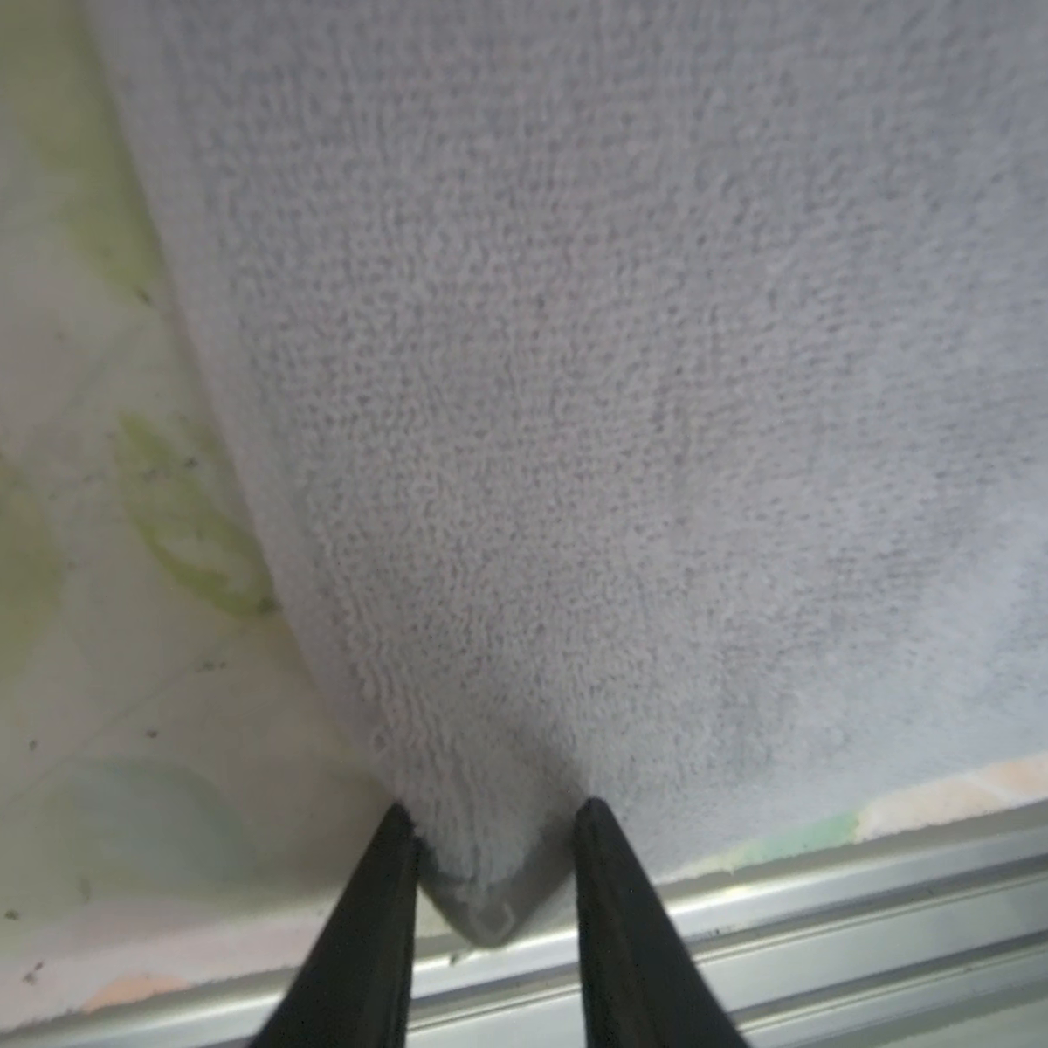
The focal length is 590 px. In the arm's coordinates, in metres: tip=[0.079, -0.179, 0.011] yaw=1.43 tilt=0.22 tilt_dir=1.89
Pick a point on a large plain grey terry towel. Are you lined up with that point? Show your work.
Large plain grey terry towel: at (781, 365)
Going straight down, the gripper lands at: (492, 829)
Gap right in the image ≈ 0.037 m
Gap up in the image ≈ 0.070 m
Image right, in the arm's axes = (cos(yaw), sin(yaw)) = (cos(1.43), sin(1.43)) = (0.140, 0.990)
Image up, in the arm's axes = (-sin(yaw), cos(yaw)) = (-0.990, 0.140)
Move = gap right × image right + gap up × image up = 0.037 × (0.140, 0.990) + 0.070 × (-0.990, 0.140) = (-0.064, 0.046) m
Target = tip + move = (0.079, -0.179) + (-0.064, 0.046) = (0.015, -0.133) m
Distance to move = √((-0.064)² + 0.046²) = 0.079 m
Lined up (within 0.02 m)? 0.079 ≥ 0.02, so no
